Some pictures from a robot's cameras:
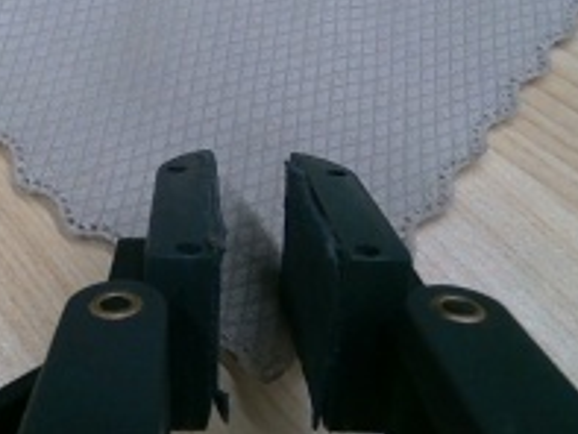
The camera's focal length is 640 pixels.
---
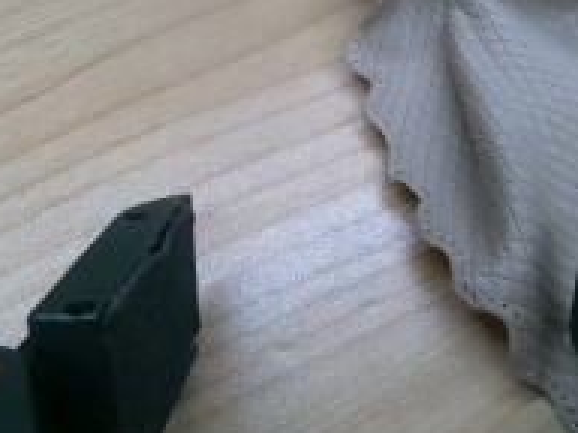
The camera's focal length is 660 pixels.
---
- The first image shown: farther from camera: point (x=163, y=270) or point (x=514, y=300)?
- Point (x=514, y=300)
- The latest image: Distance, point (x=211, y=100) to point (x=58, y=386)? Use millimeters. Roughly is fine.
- About 76mm
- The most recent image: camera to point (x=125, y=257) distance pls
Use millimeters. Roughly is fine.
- About 78mm
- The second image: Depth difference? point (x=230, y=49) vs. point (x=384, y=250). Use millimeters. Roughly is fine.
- About 25mm
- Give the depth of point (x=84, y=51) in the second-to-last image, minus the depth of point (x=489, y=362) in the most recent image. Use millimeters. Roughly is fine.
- 30mm
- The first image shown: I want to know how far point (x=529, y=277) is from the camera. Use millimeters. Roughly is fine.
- About 121mm
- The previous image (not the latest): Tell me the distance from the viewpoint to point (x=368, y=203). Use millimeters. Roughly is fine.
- About 85mm
